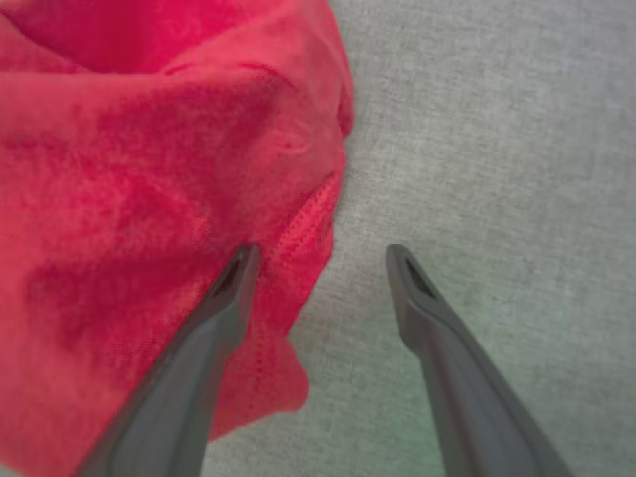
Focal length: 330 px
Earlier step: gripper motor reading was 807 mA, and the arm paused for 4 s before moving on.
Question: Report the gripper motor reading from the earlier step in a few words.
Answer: 807 mA

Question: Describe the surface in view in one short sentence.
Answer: It is a flat, plain grey surface with a fabric-like texture.

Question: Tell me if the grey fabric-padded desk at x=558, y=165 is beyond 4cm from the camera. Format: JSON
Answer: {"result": true}

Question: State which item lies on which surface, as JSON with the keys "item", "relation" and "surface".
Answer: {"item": "red cloth", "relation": "on", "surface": "grey surface"}

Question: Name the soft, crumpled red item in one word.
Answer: Cloth

